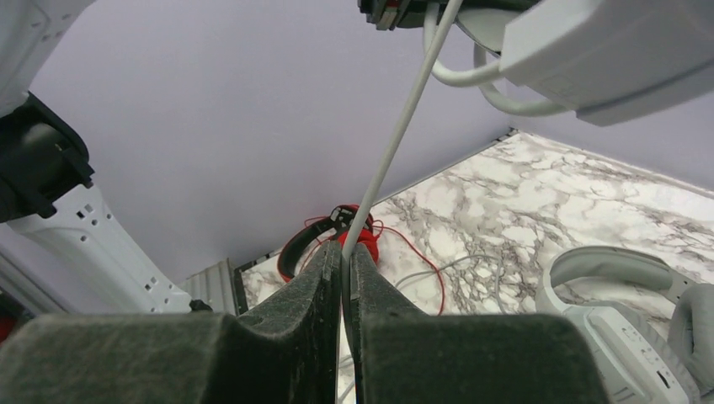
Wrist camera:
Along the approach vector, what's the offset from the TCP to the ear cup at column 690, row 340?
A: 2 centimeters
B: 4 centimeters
B
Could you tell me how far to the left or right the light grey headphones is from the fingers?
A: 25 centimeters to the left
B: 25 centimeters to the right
B
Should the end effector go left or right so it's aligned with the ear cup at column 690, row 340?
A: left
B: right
B
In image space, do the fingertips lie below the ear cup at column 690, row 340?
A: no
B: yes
A
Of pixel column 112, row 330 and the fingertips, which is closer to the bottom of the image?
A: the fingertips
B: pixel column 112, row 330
B
